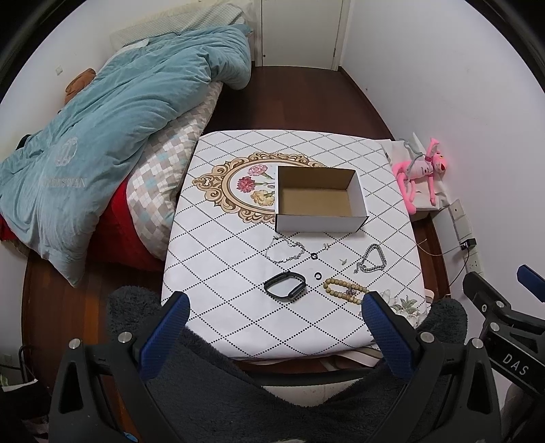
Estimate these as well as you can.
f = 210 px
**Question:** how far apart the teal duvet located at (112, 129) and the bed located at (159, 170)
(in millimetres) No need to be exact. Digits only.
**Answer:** 178

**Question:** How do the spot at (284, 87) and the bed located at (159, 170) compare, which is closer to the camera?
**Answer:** bed located at (159, 170)

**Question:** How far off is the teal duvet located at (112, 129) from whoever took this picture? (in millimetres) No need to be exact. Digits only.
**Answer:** 350

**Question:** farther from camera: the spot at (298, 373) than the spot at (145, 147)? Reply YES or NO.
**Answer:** NO

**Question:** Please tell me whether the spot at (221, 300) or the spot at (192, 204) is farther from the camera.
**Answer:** spot at (192, 204)

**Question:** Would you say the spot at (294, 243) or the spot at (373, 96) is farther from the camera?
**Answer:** spot at (373, 96)

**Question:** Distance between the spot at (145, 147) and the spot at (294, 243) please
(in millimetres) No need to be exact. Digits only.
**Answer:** 499

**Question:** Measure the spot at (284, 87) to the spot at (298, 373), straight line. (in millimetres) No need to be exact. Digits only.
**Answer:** 1997

